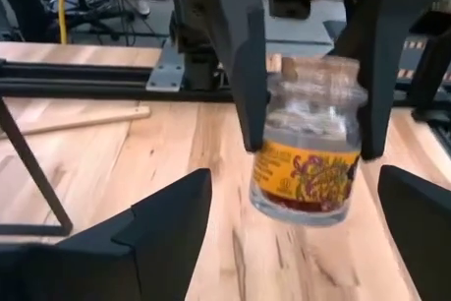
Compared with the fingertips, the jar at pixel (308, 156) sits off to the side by 0.3 cm to the right.
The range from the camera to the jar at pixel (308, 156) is 10.9 cm.
